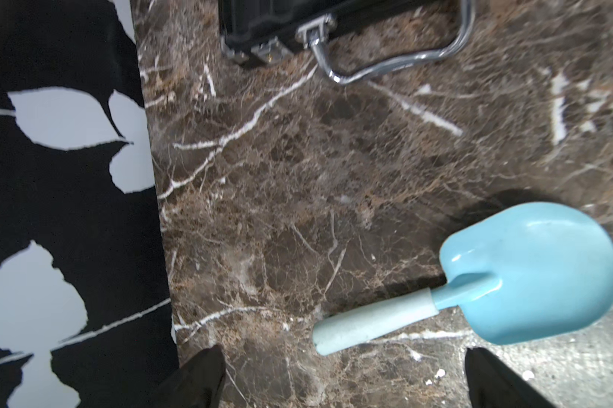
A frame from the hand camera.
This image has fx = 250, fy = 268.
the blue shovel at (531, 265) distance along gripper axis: 61 mm
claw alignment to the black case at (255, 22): 68 mm left and 127 mm up
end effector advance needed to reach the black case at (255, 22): 179 mm
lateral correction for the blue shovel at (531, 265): 116 mm right
